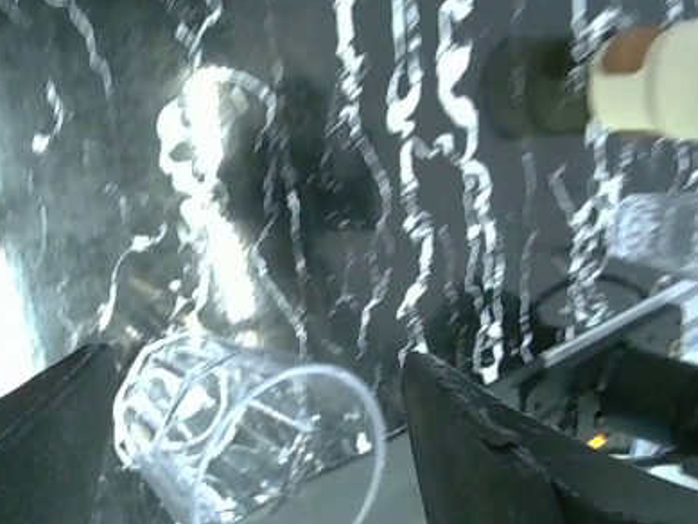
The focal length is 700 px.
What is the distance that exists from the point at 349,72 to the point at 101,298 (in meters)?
0.162

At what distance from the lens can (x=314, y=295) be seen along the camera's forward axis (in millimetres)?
355

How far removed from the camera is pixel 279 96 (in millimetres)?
321

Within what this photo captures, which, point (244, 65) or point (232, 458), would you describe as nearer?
point (244, 65)

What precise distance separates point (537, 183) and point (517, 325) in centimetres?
9.2

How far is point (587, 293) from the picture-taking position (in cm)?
51.7

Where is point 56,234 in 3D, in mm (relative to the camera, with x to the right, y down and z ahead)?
(-115, -11, 264)

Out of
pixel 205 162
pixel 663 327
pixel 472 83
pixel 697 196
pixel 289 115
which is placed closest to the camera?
pixel 205 162

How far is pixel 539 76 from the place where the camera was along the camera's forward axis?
17.34 inches

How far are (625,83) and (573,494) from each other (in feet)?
1.411

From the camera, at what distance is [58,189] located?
261 mm

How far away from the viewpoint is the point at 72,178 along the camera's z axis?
0.867 ft

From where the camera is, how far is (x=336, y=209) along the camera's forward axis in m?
0.354

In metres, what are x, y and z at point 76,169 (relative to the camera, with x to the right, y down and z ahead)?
(-0.107, -0.036, 0.265)

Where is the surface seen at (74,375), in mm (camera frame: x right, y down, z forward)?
(-47, 19, 114)

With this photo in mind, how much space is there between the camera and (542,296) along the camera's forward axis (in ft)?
1.583

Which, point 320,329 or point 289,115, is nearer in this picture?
point 289,115

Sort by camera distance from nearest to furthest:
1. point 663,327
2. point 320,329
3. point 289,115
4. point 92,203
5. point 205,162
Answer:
point 92,203 → point 205,162 → point 289,115 → point 320,329 → point 663,327

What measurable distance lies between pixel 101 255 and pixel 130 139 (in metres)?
0.049

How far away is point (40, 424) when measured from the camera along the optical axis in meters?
0.096

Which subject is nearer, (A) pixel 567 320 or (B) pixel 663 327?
(A) pixel 567 320

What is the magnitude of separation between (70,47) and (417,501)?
321 millimetres

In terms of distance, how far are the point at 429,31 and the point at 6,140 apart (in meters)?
0.226
